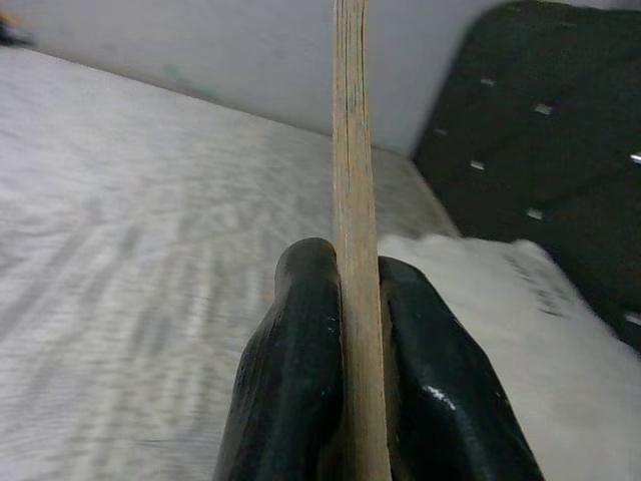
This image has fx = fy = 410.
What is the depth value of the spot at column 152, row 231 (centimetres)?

66.3 centimetres

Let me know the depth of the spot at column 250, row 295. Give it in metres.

0.617 metres

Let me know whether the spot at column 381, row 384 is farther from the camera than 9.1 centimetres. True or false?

False

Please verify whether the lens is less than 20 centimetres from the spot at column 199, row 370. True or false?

False

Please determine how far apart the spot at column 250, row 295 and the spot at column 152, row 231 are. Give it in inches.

7.9 inches

